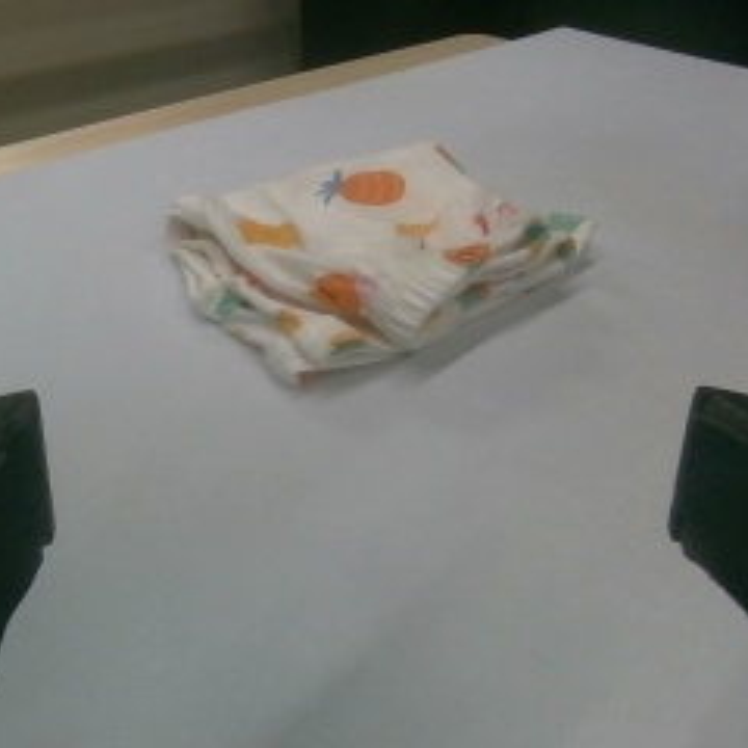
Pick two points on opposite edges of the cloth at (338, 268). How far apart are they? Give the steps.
Physical size ≈ 17.2 cm
Endpoints: (192, 302), (571, 215)
Size in the image = √((571 - 192)² + (302 - 215)²) = 389 px
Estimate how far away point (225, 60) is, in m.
1.67
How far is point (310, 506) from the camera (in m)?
0.20
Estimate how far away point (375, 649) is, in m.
0.16
